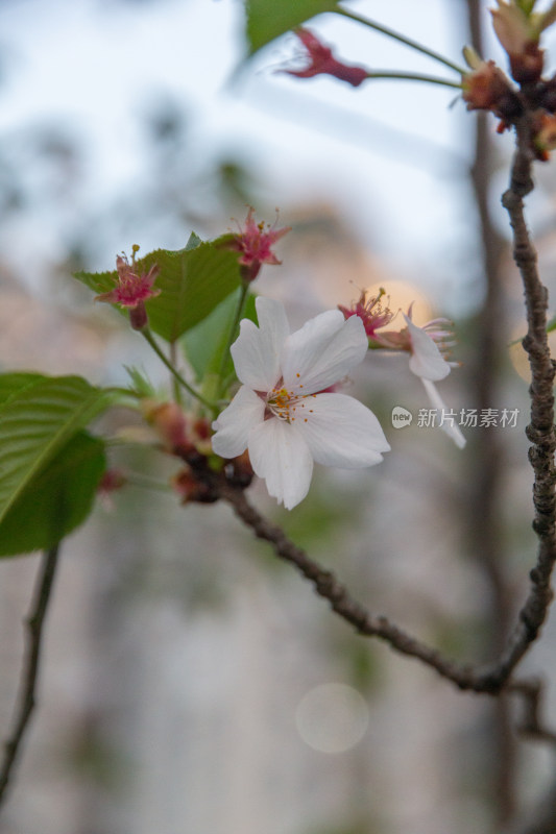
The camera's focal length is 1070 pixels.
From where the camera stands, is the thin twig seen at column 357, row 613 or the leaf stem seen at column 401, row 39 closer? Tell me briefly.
The leaf stem, I think.
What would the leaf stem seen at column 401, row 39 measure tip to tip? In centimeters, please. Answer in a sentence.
It comes to about 2.4 centimeters.
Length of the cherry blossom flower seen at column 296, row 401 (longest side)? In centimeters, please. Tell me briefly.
Roughly 3.4 centimeters at its longest.
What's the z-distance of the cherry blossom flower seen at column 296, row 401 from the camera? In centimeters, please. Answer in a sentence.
The depth is 19.0 centimeters.
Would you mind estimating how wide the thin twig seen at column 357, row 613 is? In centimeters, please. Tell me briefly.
Around 0.4 centimeters across.
